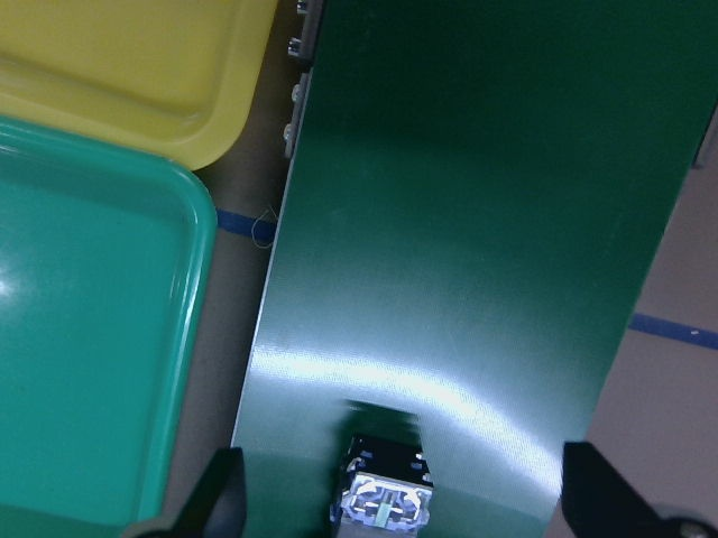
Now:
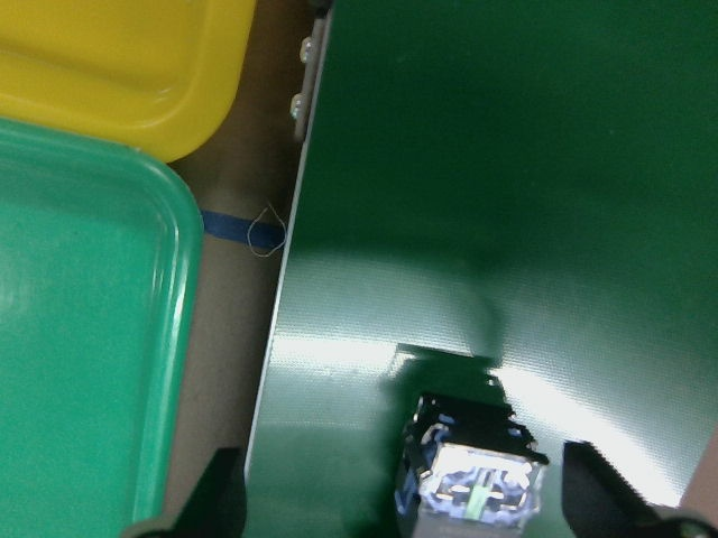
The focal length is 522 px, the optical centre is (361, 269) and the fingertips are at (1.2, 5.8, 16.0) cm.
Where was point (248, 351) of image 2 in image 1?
[247, 326]
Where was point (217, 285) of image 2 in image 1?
[225, 270]
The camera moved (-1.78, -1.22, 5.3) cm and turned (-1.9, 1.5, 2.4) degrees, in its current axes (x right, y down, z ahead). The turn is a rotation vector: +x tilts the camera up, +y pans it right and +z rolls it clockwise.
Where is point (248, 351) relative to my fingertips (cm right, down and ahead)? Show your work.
Same point in image 1: (247, 326)
Lens distortion: small
Without the rotation = (247, 326) rotated by (1.9, -1.5, -2.4) degrees = (235, 314)
Disparity in y = 314 − 351 = -37 px
Pixels from centre = 314 − 269 = 45 px
Depth = (focal length × move down − pixels from centre × move ahead) ÷ disparity = (522 × (-1.22) − 45 × 5.3) ÷ (-37) = (-636.84 − 238.5) ÷ (-37) = -875.34 ÷ (-37) = 23.7 cm
Right of the camera = (x − centre x) × depth ÷ focal length = (248 − 361) × 23.7 ÷ 522 = -5.1 cm
Down from the camera = (y − centre y) × depth ÷ focal length = (351 − 269) × 23.7 ÷ 522 = 3.7 cm
From the fingertips = (right, down, depth) − fingertips = (-5.1, 3.7, 23.7) − (1.2, 5.8, 16.0) = (-6.3, -2.1, 7.7) cm
If I closed now, would that point be between the fingertips? no
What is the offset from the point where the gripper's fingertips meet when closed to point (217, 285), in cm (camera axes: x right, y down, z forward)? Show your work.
Same point in image 1: (225, 270)
Lens distortion: small
Without the rotation = (225, 270) rotated by (1.9, -1.5, -2.4) degrees = (210, 259)
Disparity in y = 259 − 285 = -26 px
Pixels from centre = 259 − 269 = -10 px
Depth = (focal length × move down − pixels from centre × move ahead) ÷ disparity = (522 × (-1.22) − (-10) × 5.3) ÷ (-26) = (-636.84 − (-53)) ÷ (-26) = -583.84 ÷ (-26) = 22.5 cm
Right of the camera = (x − centre x) × depth ÷ focal length = (217 − 361) × 22.5 ÷ 522 = -6.2 cm
Down from the camera = (y − centre y) × depth ÷ focal length = (285 − 269) × 22.5 ÷ 522 = 0.7 cm
From the fingertips = (right, down, depth) − fingertips = (-6.2, 0.7, 22.5) − (1.2, 5.8, 16.0) = (-7.4, -5.1, 6.5) cm
If I closed now, would that point be between the fingertips? no
